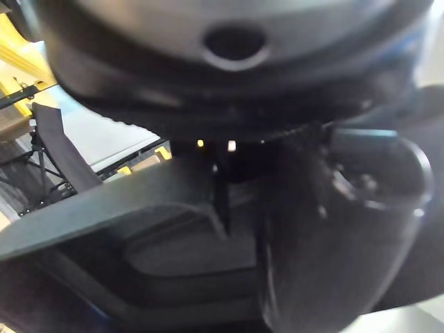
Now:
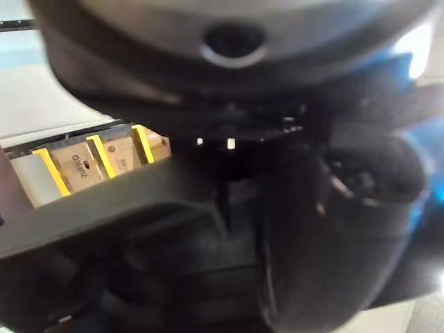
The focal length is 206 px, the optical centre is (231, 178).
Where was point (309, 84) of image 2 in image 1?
on the gripper
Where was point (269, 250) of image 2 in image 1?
on the gripper
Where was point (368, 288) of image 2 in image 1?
on the gripper
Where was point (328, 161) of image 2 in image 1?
on the gripper
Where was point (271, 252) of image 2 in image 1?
on the gripper
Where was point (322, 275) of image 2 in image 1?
on the gripper
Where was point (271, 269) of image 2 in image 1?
on the gripper
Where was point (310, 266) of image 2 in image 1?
on the gripper
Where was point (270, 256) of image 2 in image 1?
on the gripper
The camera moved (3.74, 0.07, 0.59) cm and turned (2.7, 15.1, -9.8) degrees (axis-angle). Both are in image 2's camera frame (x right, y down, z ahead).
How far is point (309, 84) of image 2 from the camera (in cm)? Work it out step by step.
Match in image 1: it moves with the camera, so can't triangulate
Depth by eye ≈ 4.9 cm
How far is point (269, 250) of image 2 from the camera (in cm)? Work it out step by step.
Match in image 1: it moves with the camera, so can't triangulate
Depth by eye ≈ 7.3 cm
